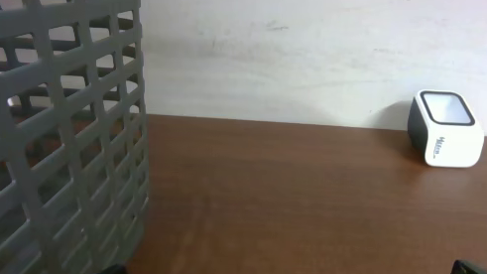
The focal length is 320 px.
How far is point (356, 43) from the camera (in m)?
0.56
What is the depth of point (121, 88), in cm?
23.1
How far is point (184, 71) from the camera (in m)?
0.59
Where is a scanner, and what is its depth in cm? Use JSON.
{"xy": [447, 131], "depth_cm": 48.8}
